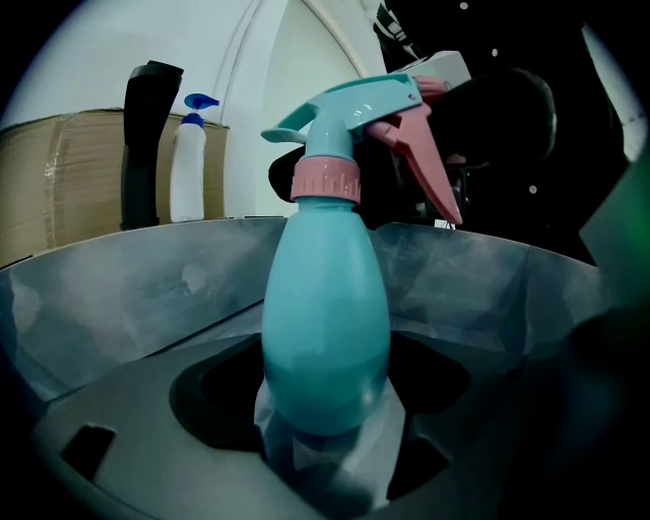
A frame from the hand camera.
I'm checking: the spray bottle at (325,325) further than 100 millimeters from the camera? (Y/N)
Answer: N
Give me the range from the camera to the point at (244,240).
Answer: ~191 millimeters
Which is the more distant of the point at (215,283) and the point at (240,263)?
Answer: the point at (240,263)
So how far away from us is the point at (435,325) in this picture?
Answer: ~176 millimeters
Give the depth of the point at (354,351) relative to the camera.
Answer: ~54 millimeters
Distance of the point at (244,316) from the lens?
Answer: ~193 millimeters
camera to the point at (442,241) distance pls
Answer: ~155 millimeters
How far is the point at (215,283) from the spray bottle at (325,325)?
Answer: ~173 millimeters
